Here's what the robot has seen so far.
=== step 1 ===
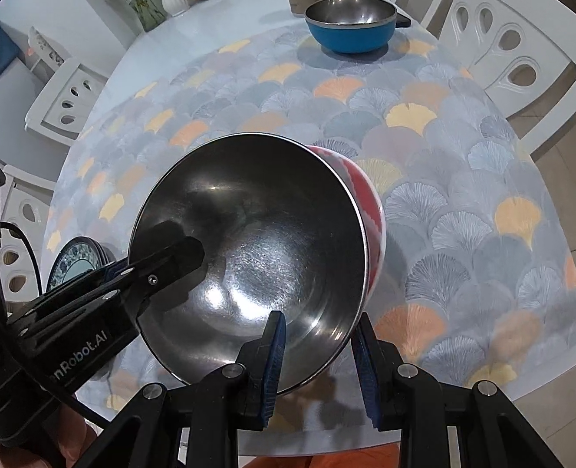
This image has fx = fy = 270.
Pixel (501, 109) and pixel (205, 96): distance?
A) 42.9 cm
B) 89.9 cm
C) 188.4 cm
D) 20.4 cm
A

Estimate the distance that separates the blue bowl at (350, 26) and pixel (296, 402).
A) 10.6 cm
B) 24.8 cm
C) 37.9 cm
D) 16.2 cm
C

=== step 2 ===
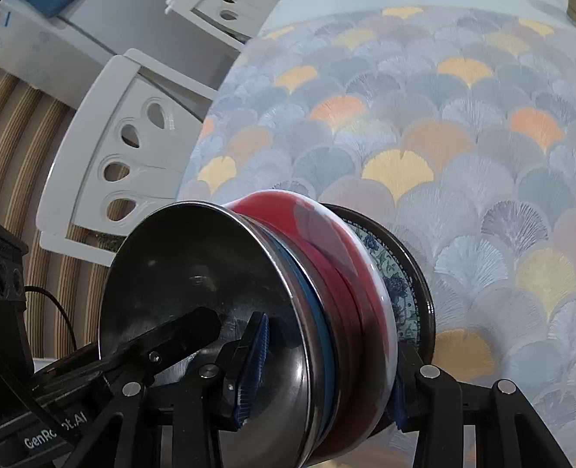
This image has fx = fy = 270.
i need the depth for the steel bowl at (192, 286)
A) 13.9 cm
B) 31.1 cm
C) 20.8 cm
A

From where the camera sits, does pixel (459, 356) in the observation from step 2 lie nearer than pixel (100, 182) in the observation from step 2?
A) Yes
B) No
A

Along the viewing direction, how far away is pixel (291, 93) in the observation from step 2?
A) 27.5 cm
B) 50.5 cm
A

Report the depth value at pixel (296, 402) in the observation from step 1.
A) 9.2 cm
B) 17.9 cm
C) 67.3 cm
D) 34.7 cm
B

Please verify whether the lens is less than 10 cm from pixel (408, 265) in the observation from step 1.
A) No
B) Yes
A

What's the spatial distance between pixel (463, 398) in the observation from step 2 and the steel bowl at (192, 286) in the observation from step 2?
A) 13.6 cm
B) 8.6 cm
A

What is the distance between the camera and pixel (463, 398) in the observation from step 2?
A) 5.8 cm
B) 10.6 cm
A

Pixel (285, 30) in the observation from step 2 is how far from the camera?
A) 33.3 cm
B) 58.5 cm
A

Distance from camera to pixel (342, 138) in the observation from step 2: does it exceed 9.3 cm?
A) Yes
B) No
A

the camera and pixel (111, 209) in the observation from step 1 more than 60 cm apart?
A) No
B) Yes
A

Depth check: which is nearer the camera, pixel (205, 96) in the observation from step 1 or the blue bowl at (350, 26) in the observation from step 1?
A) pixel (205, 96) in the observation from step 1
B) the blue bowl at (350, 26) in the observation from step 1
B

